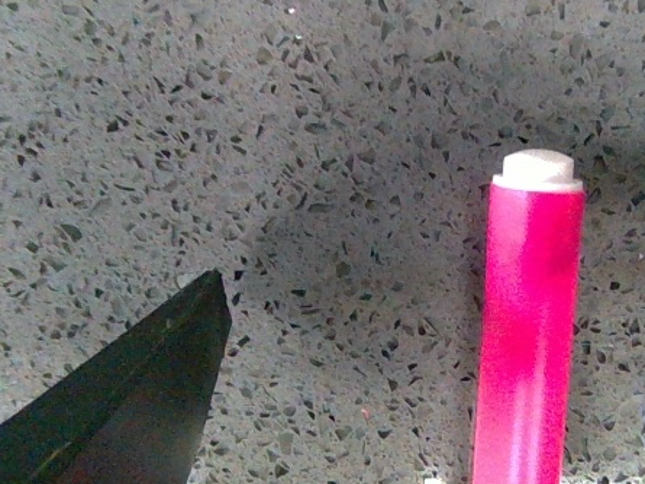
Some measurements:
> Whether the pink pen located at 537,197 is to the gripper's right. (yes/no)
Yes
